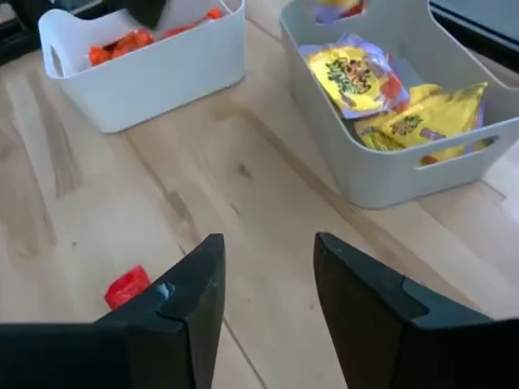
Input: Could the gripper sweep through the whole right half of the photo and hit the red candy at (128, 286)? Format: JSON
Output: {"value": "no"}
Input: If the robot was trying to centre the red candy at (128, 286), did its aim overshoot to the right? Format: JSON
Output: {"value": "yes"}
